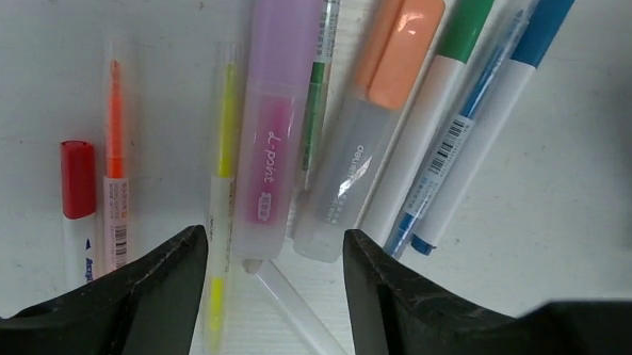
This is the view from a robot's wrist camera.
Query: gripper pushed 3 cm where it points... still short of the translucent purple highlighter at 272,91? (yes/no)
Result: Yes
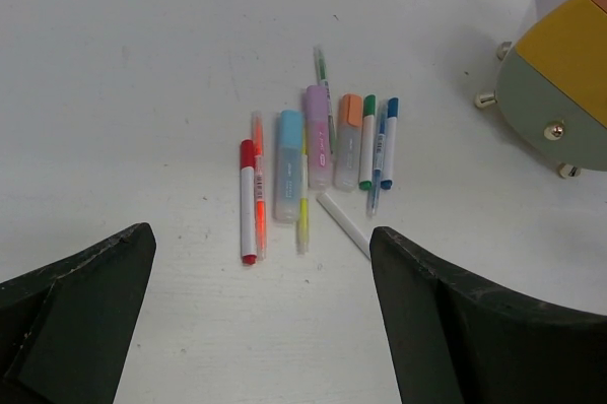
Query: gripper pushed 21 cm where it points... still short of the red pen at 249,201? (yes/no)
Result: No
